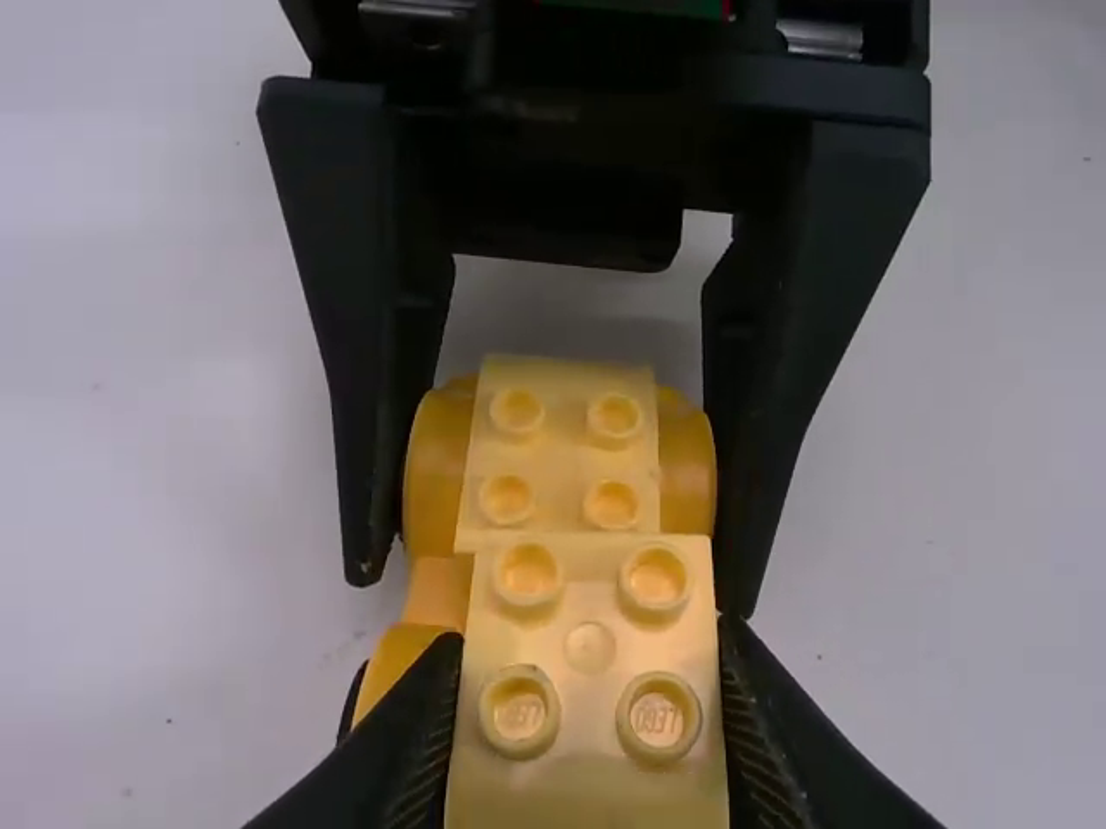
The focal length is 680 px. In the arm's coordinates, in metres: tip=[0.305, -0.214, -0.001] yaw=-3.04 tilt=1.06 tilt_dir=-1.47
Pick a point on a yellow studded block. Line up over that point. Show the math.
Yellow studded block: pixel (591, 639)
Spot straight below the gripper: (571, 665)
Gap right in the picture ≈ 0.002 m
Gap up in the picture ≈ 0.000 m
Picture right, in the arm's axes = (cos(yaw), sin(yaw)) = (cos(-3.04), sin(-3.04)) = (-0.995, -0.101)
Picture up, in the arm's axes = (-sin(yaw), cos(yaw)) = (0.101, -0.995)
Move = gap right × picture right + gap up × picture up = 0.002 × (-0.995, -0.101) + 0.000 × (0.101, -0.995) = (-0.002, 0.000) m
Target = tip + move = (0.305, -0.214) + (-0.002, 0.000) = (0.303, -0.214) m
Distance to move = √((-0.002)² + 0.000²) = 0.002 m
Lined up before the move (within 0.02 m)? 0.002 < 0.02, so yes
